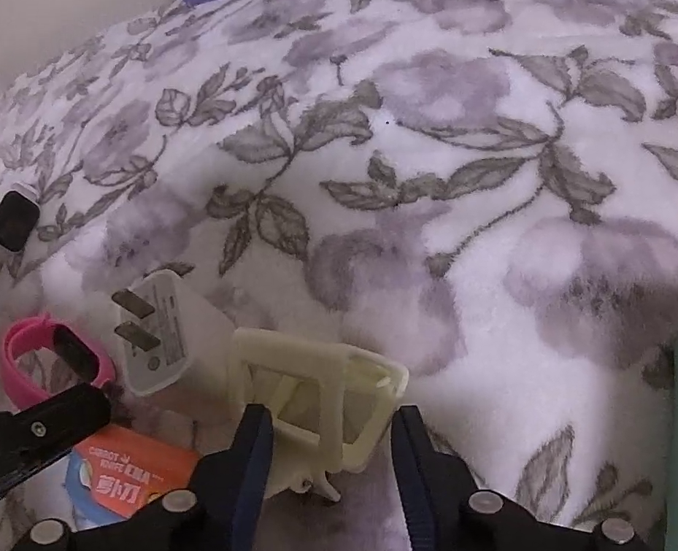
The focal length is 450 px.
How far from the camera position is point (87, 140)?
27.8 centimetres

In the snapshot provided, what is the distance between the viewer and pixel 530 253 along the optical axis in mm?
147

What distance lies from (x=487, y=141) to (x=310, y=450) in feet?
0.450

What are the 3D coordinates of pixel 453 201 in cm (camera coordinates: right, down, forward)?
(4.4, -2.8, 16.6)

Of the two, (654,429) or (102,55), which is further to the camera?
(102,55)

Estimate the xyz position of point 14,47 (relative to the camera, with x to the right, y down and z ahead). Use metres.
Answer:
(-0.433, -0.318, 0.432)

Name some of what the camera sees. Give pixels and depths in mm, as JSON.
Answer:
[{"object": "cream plastic clip", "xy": [319, 395], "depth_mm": 119}]

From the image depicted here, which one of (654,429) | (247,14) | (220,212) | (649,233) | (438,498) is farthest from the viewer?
(247,14)

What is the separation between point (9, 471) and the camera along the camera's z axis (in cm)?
9.9

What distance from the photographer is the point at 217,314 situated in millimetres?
151

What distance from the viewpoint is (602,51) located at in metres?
0.180

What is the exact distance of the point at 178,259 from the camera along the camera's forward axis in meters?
0.195

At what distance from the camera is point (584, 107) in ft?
0.548

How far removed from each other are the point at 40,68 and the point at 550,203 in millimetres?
566

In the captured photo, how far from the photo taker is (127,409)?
0.168 meters

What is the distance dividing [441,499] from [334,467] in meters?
0.044

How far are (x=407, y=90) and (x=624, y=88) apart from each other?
0.104m

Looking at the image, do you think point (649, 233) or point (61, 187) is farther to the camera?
point (61, 187)
